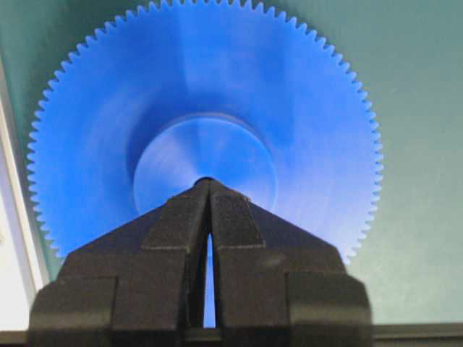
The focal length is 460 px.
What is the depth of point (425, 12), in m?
0.20
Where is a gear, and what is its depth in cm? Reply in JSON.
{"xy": [181, 93], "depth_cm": 20.1}
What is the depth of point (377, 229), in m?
0.23
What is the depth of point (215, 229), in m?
0.12
